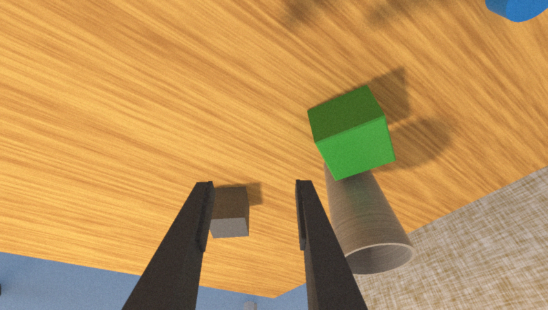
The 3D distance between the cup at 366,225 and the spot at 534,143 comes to two hundred thirty-eight millimetres.
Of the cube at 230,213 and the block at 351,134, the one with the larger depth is the cube.
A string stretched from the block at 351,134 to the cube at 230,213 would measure one hundred sixty-one millimetres.
